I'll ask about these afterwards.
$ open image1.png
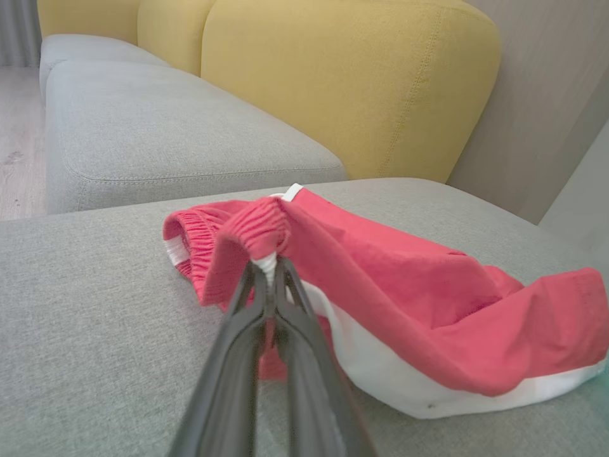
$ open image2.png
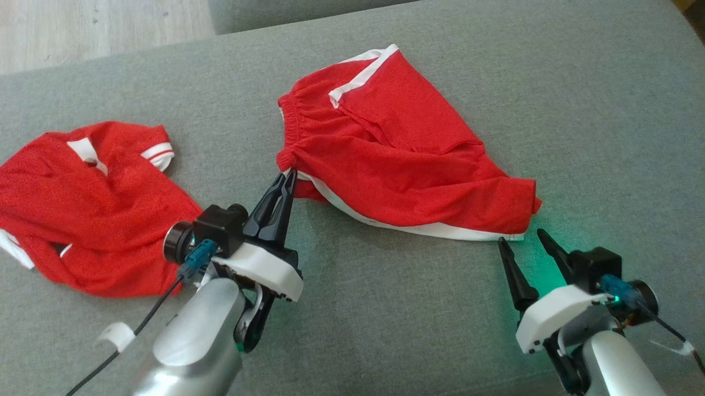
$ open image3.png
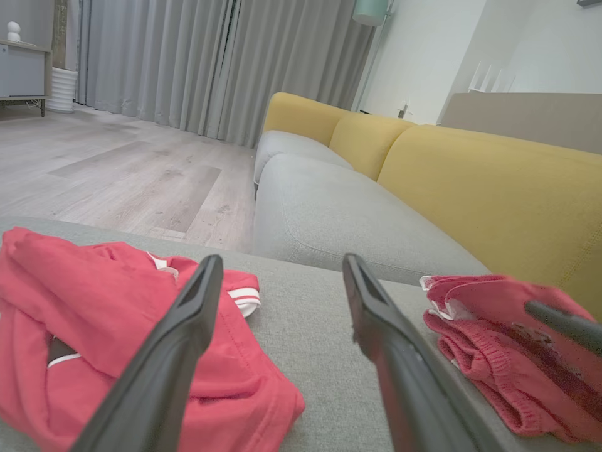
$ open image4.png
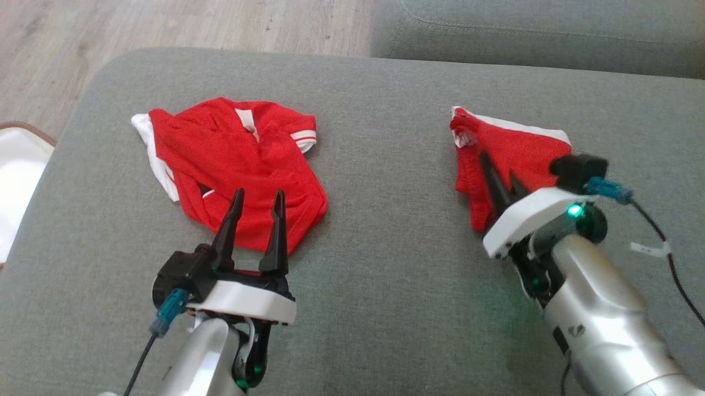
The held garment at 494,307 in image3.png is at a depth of 27.3 centimeters.
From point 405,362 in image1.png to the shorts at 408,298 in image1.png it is 7.0 centimeters.
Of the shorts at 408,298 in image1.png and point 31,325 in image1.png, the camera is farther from the shorts at 408,298 in image1.png.
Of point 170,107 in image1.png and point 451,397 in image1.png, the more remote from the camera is point 170,107 in image1.png.
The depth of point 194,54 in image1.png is 138.9 centimeters.
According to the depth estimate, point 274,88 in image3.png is 333.4 centimeters from the camera.
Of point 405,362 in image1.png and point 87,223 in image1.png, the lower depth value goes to point 405,362 in image1.png.
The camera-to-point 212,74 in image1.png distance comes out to 128.8 centimeters.
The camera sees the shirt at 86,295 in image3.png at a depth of 16.9 centimeters.
